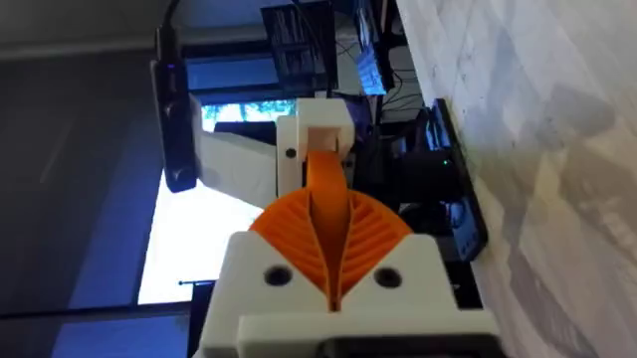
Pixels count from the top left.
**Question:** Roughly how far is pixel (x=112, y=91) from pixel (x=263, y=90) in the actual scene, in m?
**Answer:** 1.198 m

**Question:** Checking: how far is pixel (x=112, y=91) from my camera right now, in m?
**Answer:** 2.926 m

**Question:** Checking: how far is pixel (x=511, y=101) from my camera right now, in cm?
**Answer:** 28.1 cm

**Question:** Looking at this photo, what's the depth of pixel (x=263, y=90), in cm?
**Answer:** 315.4 cm

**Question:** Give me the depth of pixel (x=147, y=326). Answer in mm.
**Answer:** 2052 mm

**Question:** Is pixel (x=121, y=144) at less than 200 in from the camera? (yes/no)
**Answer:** yes

